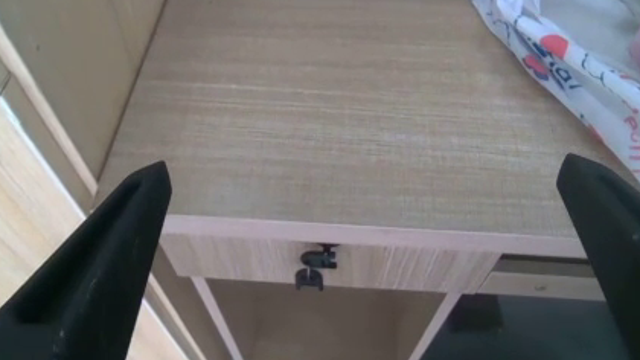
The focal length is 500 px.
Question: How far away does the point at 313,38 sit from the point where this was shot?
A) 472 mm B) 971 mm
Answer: A

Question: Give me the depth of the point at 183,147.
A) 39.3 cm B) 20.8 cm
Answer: A

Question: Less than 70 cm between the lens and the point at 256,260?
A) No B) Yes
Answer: B

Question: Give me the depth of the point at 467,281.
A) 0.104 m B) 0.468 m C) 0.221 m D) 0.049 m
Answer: B

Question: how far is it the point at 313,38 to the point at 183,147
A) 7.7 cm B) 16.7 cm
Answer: B

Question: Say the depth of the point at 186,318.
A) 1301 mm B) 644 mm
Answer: B

